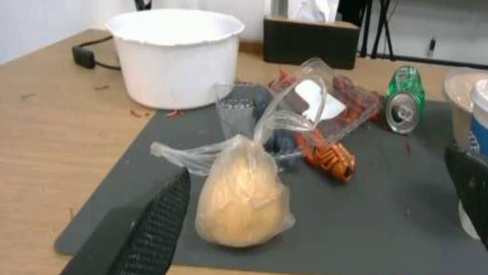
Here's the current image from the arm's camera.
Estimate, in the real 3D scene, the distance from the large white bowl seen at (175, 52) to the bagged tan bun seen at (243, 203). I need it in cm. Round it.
26
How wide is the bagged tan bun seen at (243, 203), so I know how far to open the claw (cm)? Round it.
8
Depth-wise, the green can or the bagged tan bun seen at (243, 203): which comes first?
bagged tan bun
